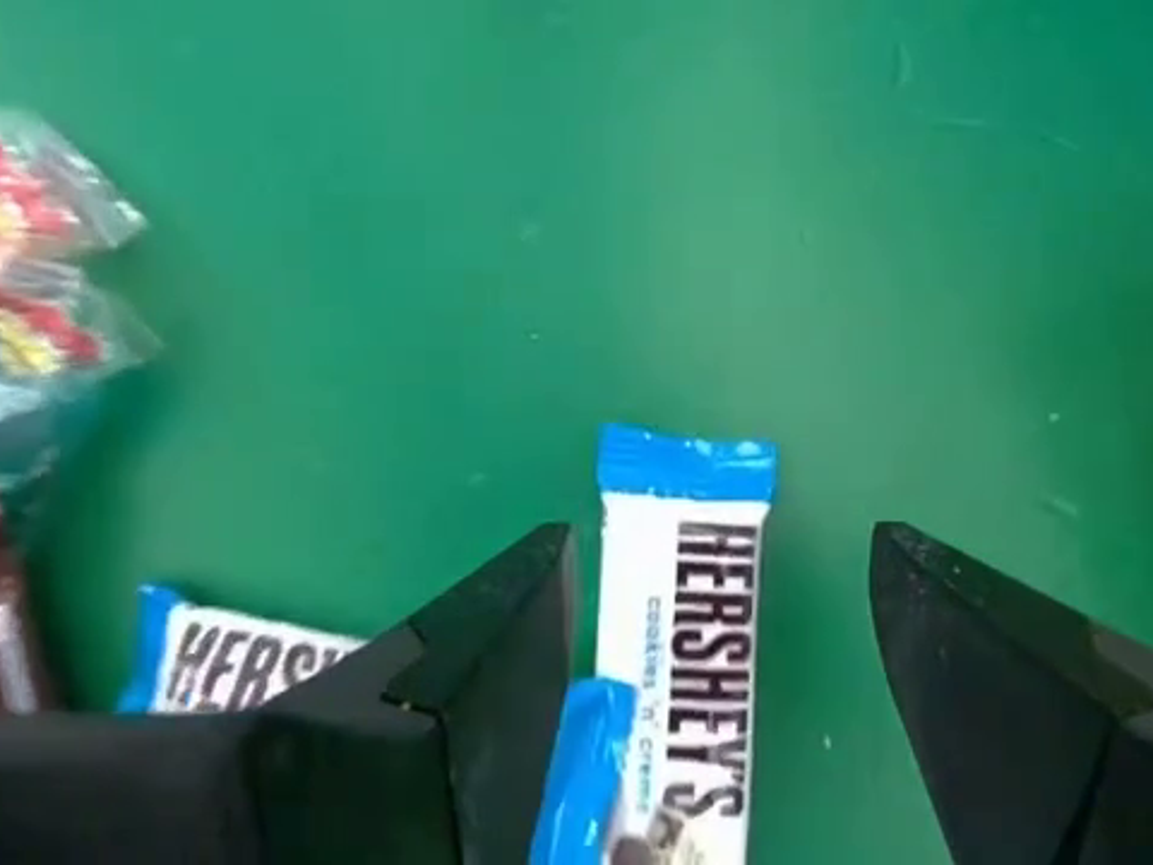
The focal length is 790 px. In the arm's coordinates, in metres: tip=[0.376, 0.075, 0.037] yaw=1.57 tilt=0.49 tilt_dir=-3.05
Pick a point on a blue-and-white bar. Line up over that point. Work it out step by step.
Blue-and-white bar: at (680, 630)
Spot straight below the gripper: (720, 557)
Gap right in the picture: about -0.008 m
Gap up in the picture: about -0.012 m
Picture right, in the arm's axes = (cos(yaw), sin(yaw)) = (cos(1.57), sin(1.57)) = (0.001, 1.000)
Picture up, in the arm's axes = (-sin(yaw), cos(yaw)) = (-1.000, 0.001)
Move = gap right * picture right + gap up * picture up = -0.008 * (0.001, 1.000) + (-0.012) * (-1.000, 0.001) = (0.012, -0.008) m
New position = tip + move = (0.376, 0.075) + (0.012, -0.008) = (0.388, 0.067) m
Length of the move = sqrt(0.012^2 + (-0.008)^2) = 0.014 m
Lined up to begin with (within 0.02 m)? 0.014 < 0.02, so yes
